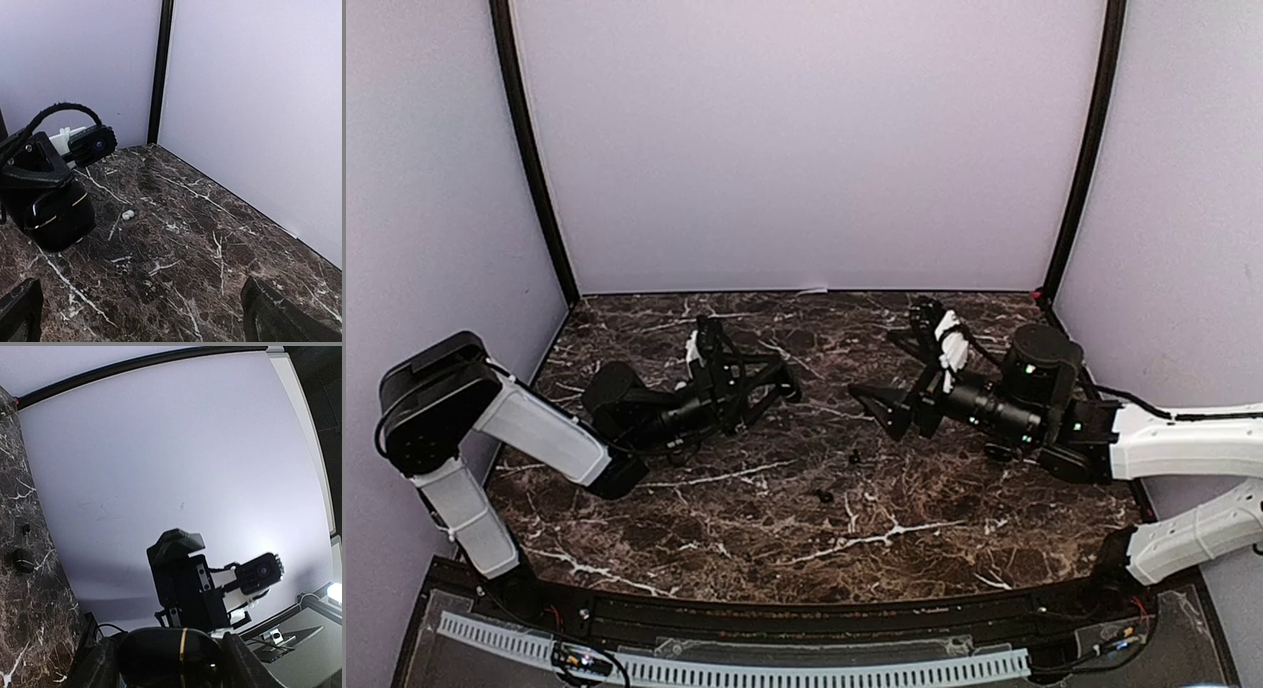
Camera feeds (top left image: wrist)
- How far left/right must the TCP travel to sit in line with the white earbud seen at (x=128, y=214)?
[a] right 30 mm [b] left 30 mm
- b
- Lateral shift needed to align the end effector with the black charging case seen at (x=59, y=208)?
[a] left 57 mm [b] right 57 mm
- a
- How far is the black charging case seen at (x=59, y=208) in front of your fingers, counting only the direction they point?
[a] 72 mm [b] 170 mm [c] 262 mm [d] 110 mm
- a
